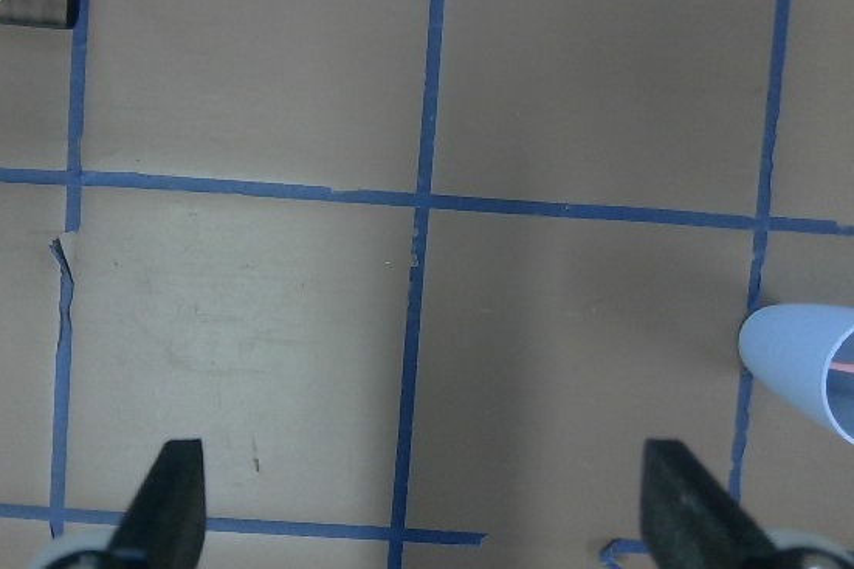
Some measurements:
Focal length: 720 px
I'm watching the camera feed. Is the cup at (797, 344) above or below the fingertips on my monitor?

above

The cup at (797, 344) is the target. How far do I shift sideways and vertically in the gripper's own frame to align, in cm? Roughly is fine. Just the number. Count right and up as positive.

[25, -6]

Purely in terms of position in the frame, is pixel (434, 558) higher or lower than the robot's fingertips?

lower

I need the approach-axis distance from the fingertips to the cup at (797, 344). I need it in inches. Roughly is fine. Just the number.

11

